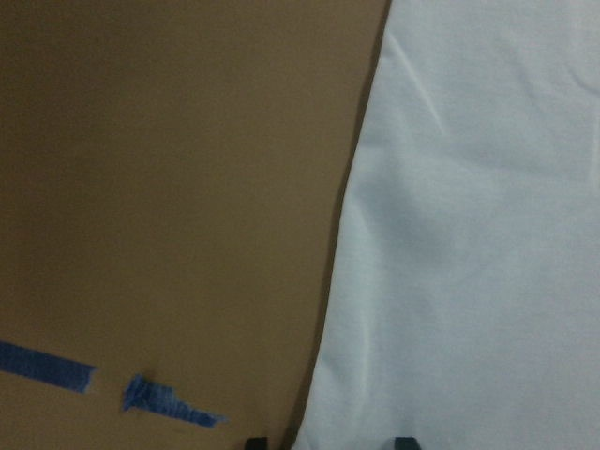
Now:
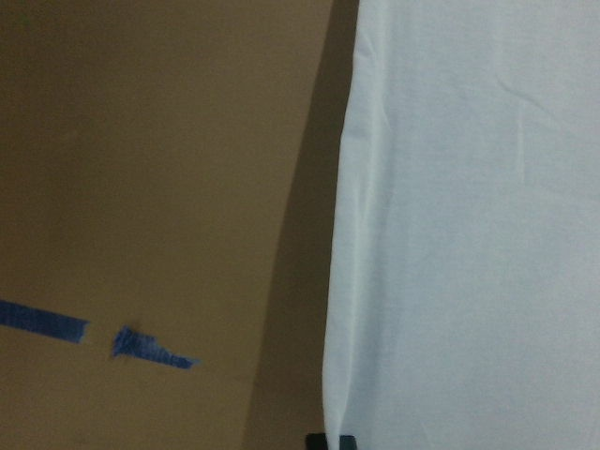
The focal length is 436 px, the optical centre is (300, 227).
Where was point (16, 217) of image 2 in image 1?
[15, 241]
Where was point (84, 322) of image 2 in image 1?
[90, 368]
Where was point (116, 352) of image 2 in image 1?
[127, 405]
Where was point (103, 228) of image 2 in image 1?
[116, 256]
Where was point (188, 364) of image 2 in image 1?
[211, 421]
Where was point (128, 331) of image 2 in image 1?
[142, 380]
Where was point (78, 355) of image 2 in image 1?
[82, 407]
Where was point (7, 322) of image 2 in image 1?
[1, 365]
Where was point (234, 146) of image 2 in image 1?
[271, 163]
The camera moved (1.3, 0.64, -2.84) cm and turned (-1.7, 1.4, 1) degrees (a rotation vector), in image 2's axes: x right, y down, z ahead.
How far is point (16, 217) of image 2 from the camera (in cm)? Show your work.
Same point in image 1: (15, 241)
Lens distortion: small
Without the rotation = (15, 241) rotated by (1.7, -1.4, -1) degrees = (0, 233)
Shift in x = 0 - 16 = -16 px
Pixels from centre = 0 - 300 = -300 px
Depth = (focal length × move right - pixels from centre × move ahead) / shift = (436 × 1.3 - (-300) × (-2.84)) / (-16) = (566.8 - 852) / (-16) = -285.2 / (-16) = 17.8 cm
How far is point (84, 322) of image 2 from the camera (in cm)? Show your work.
Same point in image 1: (90, 368)
Lens distortion: small
Without the rotation = (90, 368) rotated by (1.7, -1.4, -1) degrees = (81, 359)
Shift in y = 359 - 322 = 37 px
Pixels from centre = 359 - 227 = 132 px
Depth = (focal length × move down - pixels from centre × move ahead) / shift = (436 × 0.64 - 132 × (-2.84)) / 37 = (279.04 - (-374.88)) / 37 = 653.92 / 37 = 17.7 cm
